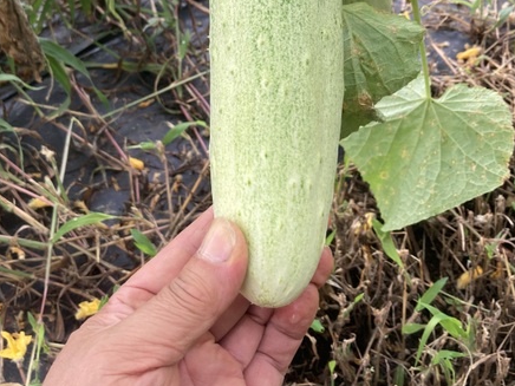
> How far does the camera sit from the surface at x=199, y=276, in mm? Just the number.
510
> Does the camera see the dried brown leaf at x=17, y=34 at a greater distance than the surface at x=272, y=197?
Yes.
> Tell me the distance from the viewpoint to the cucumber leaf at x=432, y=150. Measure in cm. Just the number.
61.9
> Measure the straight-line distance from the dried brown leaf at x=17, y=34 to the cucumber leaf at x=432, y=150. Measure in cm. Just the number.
29.0
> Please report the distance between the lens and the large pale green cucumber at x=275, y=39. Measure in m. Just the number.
0.475
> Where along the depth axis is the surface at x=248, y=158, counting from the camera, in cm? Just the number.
47.9
